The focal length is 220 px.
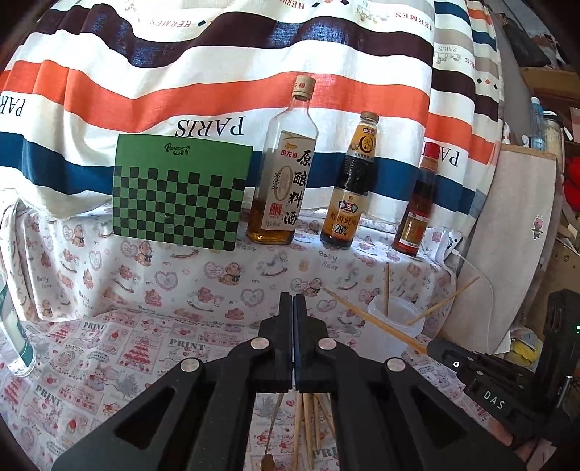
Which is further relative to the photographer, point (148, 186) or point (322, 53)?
point (322, 53)

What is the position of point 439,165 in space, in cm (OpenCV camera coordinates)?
(32.9, -16.9, 38.5)

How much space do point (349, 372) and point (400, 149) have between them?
353mm

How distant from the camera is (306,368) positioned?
0.07 m

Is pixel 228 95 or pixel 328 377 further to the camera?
pixel 228 95

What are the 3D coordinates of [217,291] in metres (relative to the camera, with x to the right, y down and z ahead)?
(-0.104, 0.072, 0.308)

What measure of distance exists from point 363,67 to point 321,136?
0.17 metres

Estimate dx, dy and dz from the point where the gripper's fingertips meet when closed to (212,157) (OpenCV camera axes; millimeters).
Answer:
(-85, -130, 96)

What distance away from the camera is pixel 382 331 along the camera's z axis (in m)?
0.28

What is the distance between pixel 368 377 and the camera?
0.06m

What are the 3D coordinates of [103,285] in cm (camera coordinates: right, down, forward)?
(-29.4, 6.9, 25.9)

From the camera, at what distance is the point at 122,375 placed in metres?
0.18

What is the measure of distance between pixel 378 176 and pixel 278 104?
204 mm

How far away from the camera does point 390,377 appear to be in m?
0.06

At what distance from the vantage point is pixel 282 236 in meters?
0.33

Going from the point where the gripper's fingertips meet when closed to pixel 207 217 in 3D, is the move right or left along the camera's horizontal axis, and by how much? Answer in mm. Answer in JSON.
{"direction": "left", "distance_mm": 97}

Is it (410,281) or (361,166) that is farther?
(410,281)

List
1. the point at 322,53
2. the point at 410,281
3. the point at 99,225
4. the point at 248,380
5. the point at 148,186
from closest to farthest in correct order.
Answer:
the point at 248,380 → the point at 148,186 → the point at 99,225 → the point at 322,53 → the point at 410,281

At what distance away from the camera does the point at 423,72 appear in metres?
0.25

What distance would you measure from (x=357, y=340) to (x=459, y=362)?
0.25 meters

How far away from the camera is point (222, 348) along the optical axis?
29.0cm

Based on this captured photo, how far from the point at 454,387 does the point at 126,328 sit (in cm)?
56.2

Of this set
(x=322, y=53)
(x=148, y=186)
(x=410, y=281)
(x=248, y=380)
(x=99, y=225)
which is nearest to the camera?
(x=248, y=380)

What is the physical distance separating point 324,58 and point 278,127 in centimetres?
16.3

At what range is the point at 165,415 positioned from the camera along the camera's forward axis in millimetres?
41

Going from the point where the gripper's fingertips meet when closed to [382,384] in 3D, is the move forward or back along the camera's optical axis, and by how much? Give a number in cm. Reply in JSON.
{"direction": "back", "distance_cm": 7.0}

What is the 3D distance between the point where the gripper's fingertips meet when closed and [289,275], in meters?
0.20
